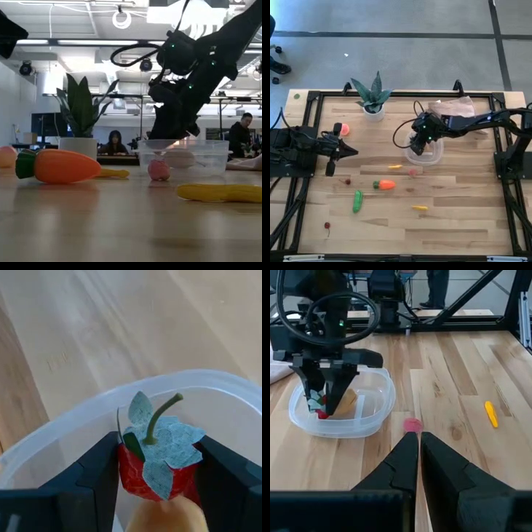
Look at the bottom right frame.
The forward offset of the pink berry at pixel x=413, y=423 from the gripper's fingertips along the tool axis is 27.8 cm.
